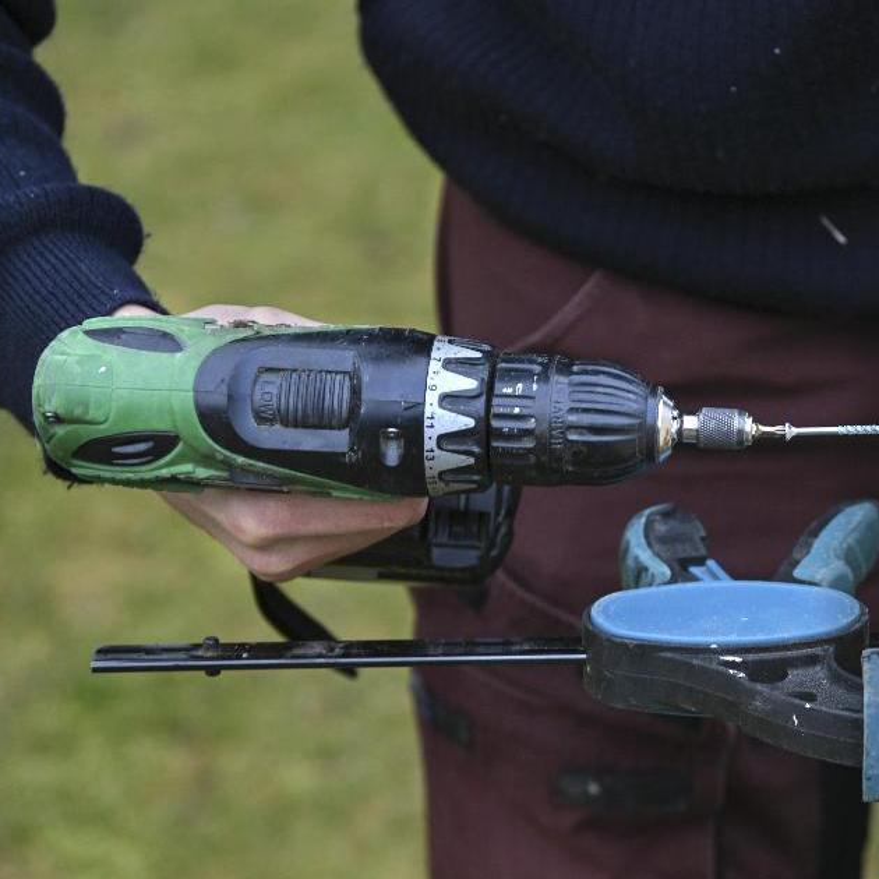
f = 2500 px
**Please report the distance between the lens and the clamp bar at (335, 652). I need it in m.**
About 0.757 metres.

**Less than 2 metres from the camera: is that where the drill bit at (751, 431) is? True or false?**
True.

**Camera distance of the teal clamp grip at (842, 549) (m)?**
It's 0.771 metres away.

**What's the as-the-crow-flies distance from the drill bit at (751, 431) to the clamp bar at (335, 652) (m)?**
The distance is about 0.143 metres.

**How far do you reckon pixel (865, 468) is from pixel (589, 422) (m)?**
Roughly 0.178 metres in a straight line.

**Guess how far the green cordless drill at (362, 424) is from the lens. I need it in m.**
Approximately 0.734 metres.

